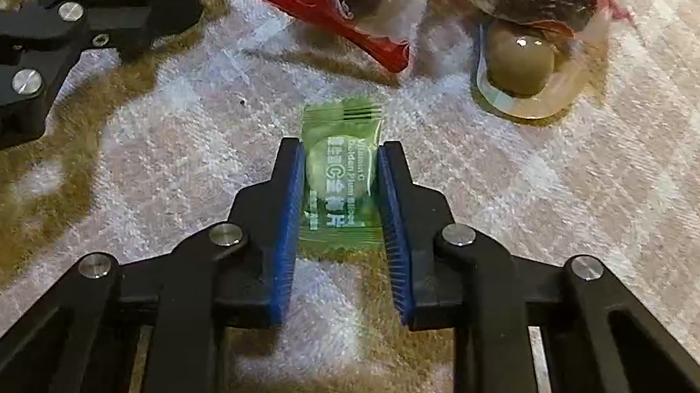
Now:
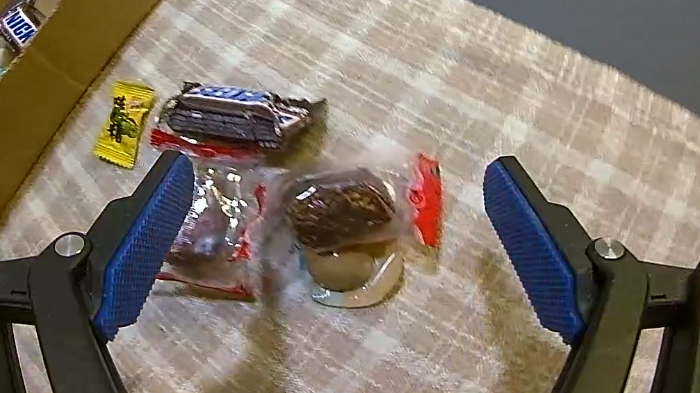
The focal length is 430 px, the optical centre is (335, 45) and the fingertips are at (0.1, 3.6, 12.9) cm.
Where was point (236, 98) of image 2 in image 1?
out of view
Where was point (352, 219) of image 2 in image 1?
out of view
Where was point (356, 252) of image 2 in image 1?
[552, 43]
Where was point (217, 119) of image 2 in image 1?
out of view
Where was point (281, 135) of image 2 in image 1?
out of view
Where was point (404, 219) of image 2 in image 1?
[600, 27]
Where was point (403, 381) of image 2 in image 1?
[555, 231]
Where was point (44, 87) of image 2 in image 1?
out of view
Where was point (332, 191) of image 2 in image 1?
out of view
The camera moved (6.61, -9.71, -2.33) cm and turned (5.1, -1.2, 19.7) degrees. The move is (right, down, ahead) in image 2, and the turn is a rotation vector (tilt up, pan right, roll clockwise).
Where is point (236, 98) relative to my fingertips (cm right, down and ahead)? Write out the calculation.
In image 1: out of view, so can't triangulate
Depth by eye ≈ 19.7 cm
Right of the camera = (x - centre x) · depth / focal length = (236 - 335) · 19.7 / 430 = -4.5 cm
Down from the camera = (y - centre y) · depth / focal length = (98 - 45) · 19.7 / 430 = 2.4 cm
From the fingertips = (right, down, depth) - fingertips = (-4.5, 2.4, 19.7) - (0.1, 3.6, 12.9) = (-4.6, -1.2, 6.8) cm
Between the fingers? no
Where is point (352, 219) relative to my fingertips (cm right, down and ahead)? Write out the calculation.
In image 1: out of view, so can't triangulate
Depth by eye ≈ 15.1 cm
Right of the camera ≈ 0.6 cm
Down from the camera ≈ 6.5 cm
From the fingertips = (right, down, depth) - fingertips = (0.6, 6.5, 15.1) - (0.1, 3.6, 12.9) = (0.5, 2.9, 2.2) cm
Between the fingers? no
